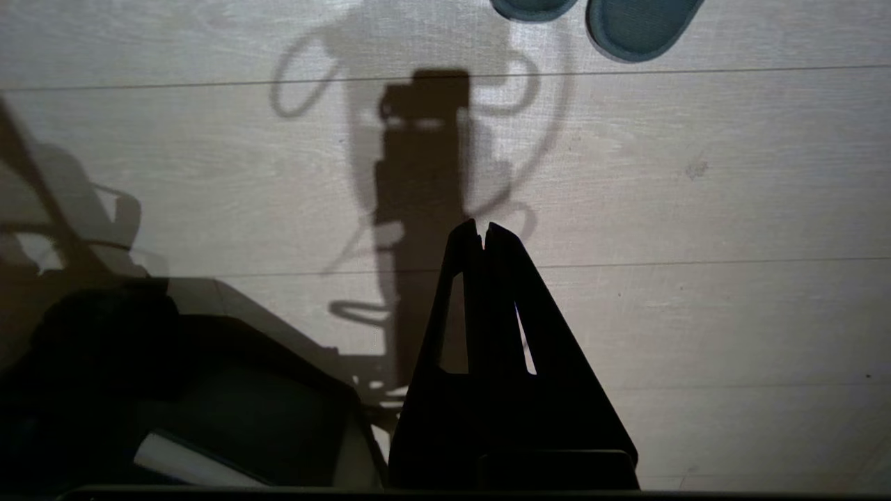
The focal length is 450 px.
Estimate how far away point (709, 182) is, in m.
0.432
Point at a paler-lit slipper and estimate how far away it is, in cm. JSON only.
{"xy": [635, 26], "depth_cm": 34.6}
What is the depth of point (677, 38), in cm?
35.0
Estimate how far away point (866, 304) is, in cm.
51.4
